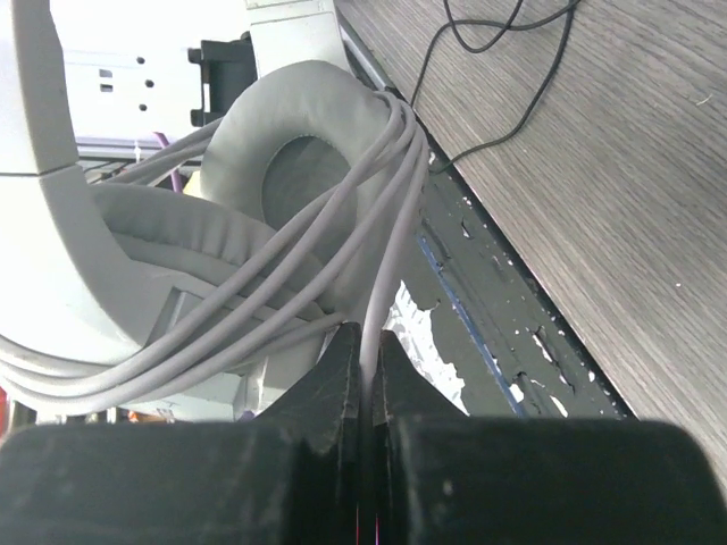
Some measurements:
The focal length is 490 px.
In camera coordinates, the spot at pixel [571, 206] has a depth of 249 mm.
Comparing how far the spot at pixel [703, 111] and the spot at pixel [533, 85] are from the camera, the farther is the spot at pixel [533, 85].
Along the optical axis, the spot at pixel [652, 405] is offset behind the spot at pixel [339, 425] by 136 mm.
